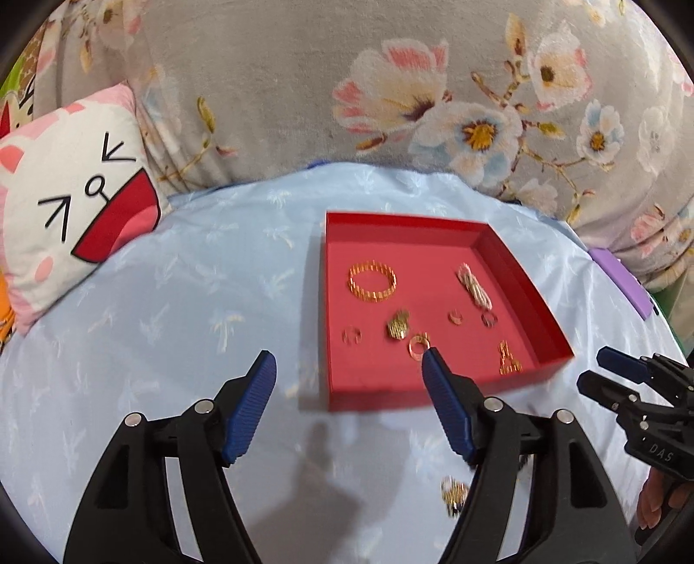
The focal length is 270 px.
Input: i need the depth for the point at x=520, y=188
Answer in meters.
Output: ~0.462 m
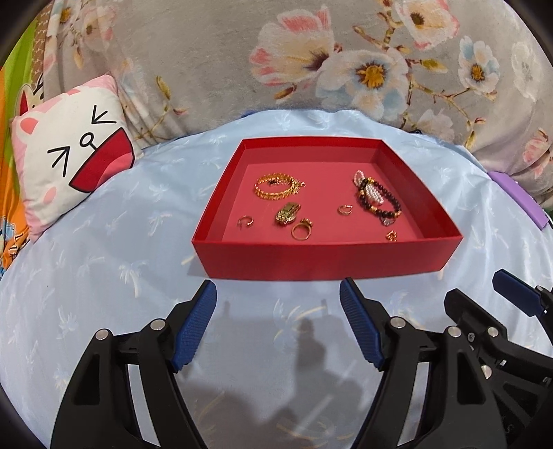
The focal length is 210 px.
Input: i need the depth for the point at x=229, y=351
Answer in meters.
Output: ~0.133 m
